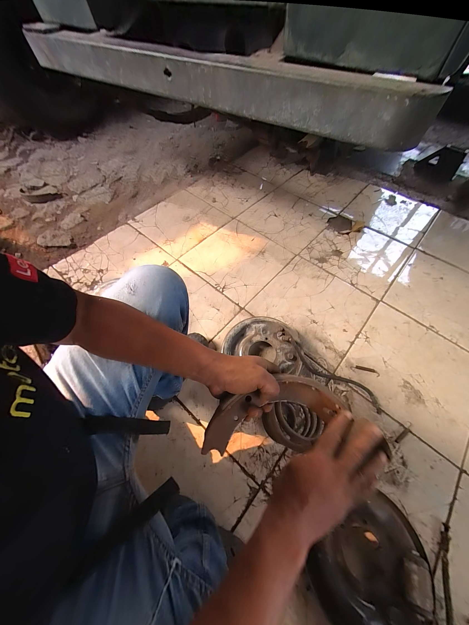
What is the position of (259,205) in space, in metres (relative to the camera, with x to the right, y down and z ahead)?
(0.145, -0.610, 1.199)

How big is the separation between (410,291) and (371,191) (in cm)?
69.5

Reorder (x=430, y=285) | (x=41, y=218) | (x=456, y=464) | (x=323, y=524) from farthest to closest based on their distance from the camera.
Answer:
(x=41, y=218), (x=430, y=285), (x=456, y=464), (x=323, y=524)

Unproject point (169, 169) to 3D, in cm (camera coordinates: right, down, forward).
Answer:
(-40.9, -90.4, 133.2)

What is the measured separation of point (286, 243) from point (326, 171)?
2.326ft

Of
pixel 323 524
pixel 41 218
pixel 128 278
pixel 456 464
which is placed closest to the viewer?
pixel 323 524

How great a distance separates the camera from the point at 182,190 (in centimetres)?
125.3

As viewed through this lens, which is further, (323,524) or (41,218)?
(41,218)

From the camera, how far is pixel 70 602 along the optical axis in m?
0.232

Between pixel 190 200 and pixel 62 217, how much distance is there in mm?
659

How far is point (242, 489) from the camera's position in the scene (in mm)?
576

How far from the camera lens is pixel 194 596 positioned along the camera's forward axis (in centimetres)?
25.0

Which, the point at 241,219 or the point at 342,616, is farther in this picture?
the point at 241,219

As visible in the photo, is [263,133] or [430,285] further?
[430,285]

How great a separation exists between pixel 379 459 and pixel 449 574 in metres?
0.563

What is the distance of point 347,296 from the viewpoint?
88.0 centimetres

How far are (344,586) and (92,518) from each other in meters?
0.550

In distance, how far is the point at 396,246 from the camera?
102.7cm

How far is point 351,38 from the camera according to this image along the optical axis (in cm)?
43.8

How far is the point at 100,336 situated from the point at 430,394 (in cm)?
94.2

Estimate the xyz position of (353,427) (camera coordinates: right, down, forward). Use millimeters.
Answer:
(160, 154, 282)

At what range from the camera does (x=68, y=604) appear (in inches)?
9.07

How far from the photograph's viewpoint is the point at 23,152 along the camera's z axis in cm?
136.2
